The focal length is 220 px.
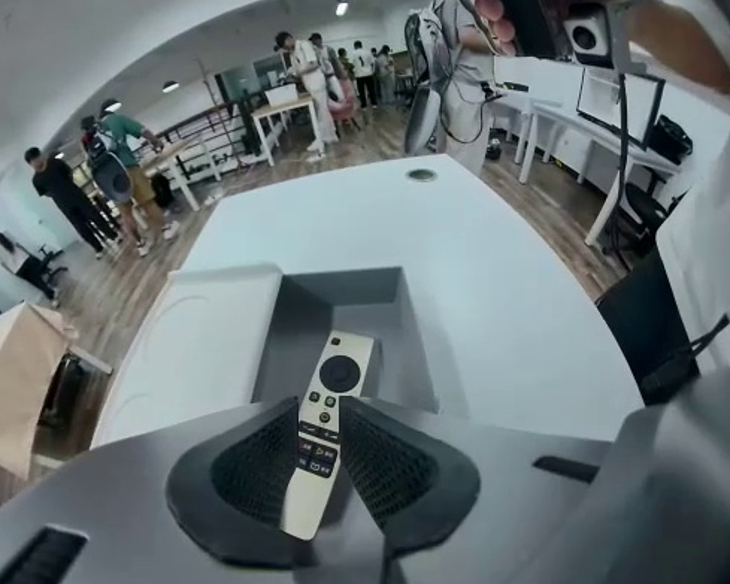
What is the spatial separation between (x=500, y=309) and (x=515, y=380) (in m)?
0.076

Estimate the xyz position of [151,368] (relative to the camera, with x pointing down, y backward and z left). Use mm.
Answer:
(73, -146, 192)

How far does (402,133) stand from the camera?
298.7 centimetres

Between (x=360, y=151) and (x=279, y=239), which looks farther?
(x=360, y=151)

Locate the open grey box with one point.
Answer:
[347, 294]

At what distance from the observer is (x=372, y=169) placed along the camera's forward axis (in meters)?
0.470

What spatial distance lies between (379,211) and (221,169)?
3562 millimetres

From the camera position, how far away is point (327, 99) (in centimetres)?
251.2

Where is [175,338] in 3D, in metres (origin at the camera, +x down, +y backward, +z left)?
(0.046, -0.166, 0.176)

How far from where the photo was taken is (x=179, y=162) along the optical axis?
242.2 centimetres

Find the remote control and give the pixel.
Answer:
(341, 363)

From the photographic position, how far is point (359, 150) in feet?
8.808

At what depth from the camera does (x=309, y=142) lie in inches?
122.71

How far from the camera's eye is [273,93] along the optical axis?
82.86 inches

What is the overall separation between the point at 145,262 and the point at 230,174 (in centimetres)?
182.5

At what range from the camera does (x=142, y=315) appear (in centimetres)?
122.3

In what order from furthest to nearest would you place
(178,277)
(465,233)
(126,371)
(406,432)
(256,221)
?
(256,221)
(465,233)
(178,277)
(126,371)
(406,432)

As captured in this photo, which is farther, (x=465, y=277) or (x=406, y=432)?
(x=465, y=277)

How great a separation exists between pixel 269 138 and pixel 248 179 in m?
1.464
